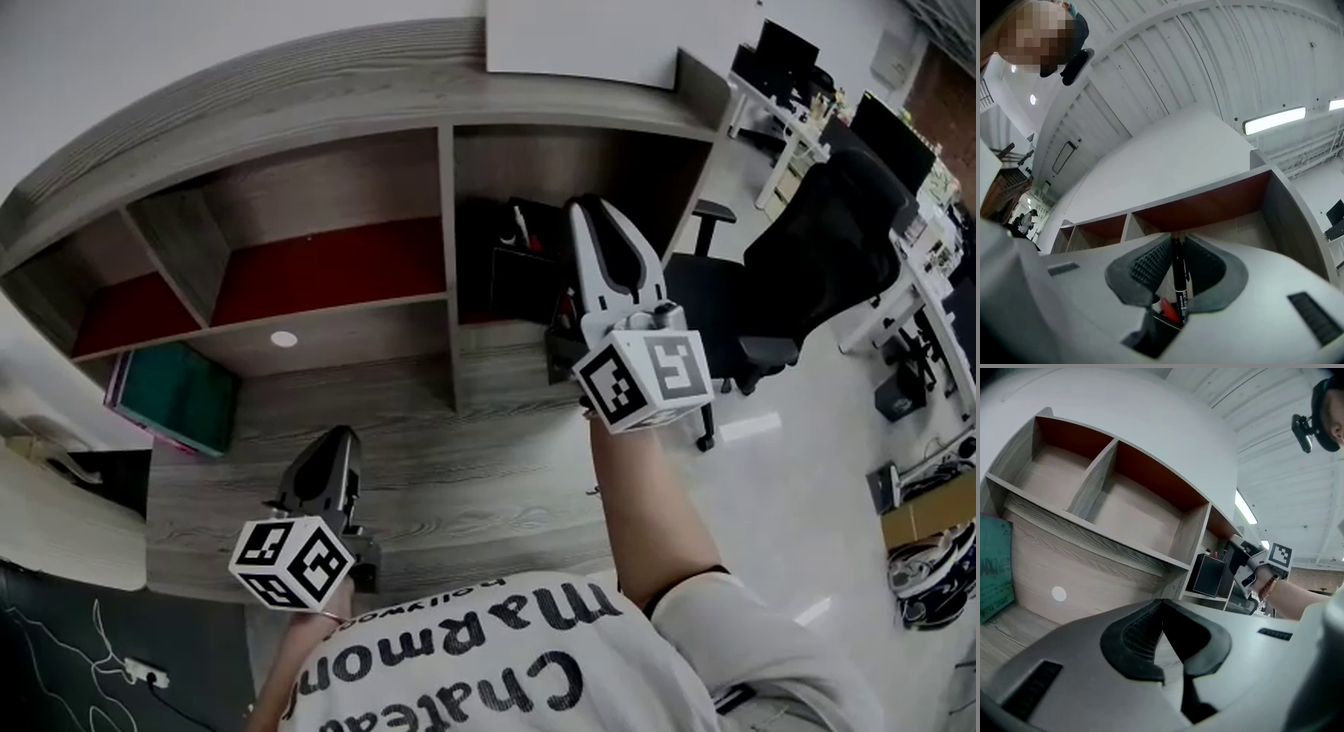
farther item, the spot at x=1090, y=138 vs the spot at x=1234, y=205: the spot at x=1090, y=138
depth at the spot at x=1178, y=123: 879 mm
the spot at x=1186, y=135 minus the spot at x=1263, y=214 depth: 458 mm
the spot at x=1205, y=89 depth from viewpoint: 1119 mm
